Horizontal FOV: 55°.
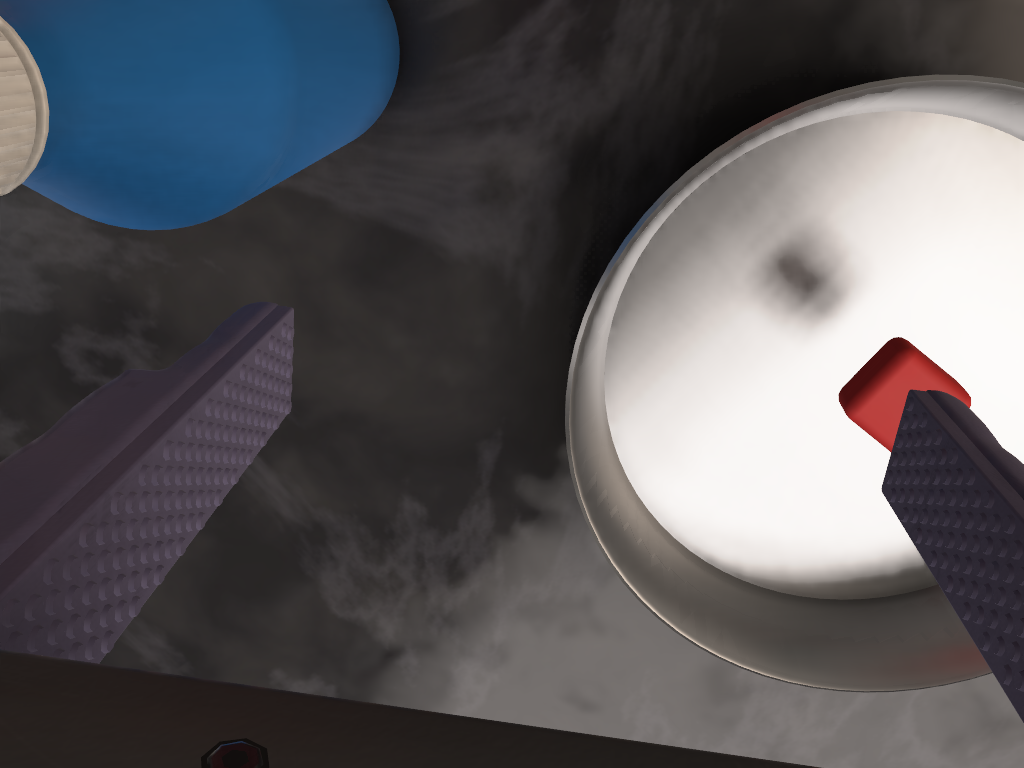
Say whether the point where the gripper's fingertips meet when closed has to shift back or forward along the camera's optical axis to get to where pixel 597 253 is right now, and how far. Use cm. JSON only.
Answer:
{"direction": "forward", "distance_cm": 14.9}

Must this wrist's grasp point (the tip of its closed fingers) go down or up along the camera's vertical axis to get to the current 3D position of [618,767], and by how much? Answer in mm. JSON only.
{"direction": "down", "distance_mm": 26}

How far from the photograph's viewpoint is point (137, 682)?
0.251 feet

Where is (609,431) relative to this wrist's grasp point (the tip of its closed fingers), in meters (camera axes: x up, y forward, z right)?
(-0.015, 0.168, 0.021)

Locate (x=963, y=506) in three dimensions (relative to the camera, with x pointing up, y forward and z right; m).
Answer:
(-0.021, 0.169, 0.078)

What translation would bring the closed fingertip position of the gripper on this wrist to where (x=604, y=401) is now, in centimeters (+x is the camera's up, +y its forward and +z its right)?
(-0.3, 16.4, 1.8)

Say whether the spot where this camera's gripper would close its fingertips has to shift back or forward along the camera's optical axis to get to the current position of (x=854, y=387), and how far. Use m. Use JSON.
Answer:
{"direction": "forward", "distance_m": 0.092}

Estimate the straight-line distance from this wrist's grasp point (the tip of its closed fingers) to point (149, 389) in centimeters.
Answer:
9.1

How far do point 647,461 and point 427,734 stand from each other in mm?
310

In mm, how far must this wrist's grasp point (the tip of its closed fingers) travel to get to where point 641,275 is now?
155

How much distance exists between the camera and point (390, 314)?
1.215 feet

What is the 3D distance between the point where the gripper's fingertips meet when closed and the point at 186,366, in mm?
84

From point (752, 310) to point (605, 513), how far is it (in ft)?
0.299

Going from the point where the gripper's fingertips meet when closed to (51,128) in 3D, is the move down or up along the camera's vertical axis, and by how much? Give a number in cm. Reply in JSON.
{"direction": "up", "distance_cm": 4.4}

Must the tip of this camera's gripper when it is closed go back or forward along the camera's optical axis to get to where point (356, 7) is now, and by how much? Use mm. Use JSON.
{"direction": "forward", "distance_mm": 70}

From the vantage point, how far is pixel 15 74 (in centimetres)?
14.0

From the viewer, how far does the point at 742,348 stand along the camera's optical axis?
361 millimetres

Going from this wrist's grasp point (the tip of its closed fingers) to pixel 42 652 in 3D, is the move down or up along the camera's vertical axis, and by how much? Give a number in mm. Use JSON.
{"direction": "down", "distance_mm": 28}

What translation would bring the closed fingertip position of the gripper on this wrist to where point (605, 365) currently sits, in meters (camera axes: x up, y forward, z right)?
(0.010, 0.159, 0.018)

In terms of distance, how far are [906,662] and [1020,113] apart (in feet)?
0.657
